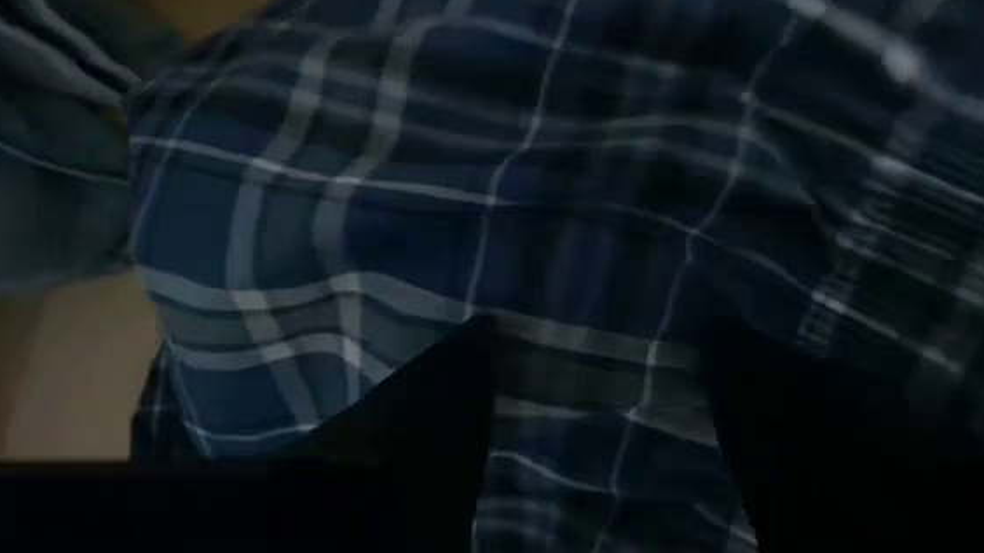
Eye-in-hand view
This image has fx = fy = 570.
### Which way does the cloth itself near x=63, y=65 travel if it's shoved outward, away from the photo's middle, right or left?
left

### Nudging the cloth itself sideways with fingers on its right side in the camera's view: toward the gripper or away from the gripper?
away from the gripper

